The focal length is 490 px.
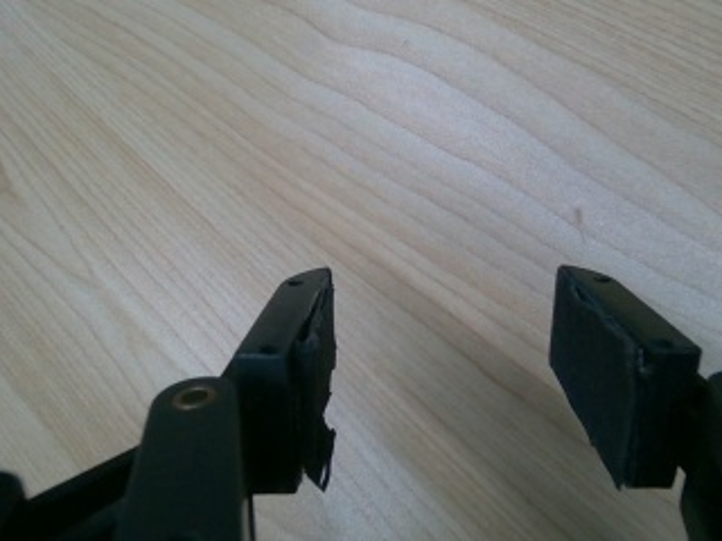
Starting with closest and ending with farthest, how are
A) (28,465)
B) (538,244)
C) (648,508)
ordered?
(648,508) → (538,244) → (28,465)

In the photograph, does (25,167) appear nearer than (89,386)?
No

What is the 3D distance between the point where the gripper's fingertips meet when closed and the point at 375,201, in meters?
0.041

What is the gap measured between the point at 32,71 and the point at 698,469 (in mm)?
230

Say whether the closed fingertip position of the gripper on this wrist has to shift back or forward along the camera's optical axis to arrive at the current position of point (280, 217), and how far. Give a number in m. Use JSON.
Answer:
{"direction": "forward", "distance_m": 0.036}

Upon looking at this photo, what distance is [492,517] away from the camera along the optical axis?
0.112 metres

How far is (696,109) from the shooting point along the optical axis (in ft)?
0.405

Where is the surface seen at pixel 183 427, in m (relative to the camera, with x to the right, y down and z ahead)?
(-0.021, 0.019, 0.061)

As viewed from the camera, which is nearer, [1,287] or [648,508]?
[648,508]

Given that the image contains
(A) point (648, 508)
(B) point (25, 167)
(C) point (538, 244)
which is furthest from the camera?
(B) point (25, 167)

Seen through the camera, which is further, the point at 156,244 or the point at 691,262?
the point at 156,244

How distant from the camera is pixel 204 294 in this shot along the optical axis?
0.146 meters

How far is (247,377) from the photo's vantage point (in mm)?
69

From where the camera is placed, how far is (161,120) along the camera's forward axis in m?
0.167

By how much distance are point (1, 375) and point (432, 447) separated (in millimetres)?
132

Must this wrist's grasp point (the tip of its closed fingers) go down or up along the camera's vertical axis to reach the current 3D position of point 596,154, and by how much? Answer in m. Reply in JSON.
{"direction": "up", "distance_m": 0.038}

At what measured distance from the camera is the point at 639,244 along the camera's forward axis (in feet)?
0.389

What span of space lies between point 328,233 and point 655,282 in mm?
87

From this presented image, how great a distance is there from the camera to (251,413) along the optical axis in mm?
70

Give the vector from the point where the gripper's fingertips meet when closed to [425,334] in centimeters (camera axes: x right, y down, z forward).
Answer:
(-0.2, 1.0, 1.6)

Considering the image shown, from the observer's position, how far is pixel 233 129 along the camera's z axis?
159 mm

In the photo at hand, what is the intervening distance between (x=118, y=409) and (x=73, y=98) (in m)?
0.111

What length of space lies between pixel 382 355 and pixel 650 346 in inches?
2.91

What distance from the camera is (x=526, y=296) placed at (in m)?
0.123

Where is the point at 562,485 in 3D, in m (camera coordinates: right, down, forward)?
(0.047, 0.050, 0.110)

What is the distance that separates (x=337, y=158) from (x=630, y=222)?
83 mm

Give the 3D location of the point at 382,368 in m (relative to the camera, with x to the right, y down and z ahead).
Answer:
(0.006, 0.025, 0.128)
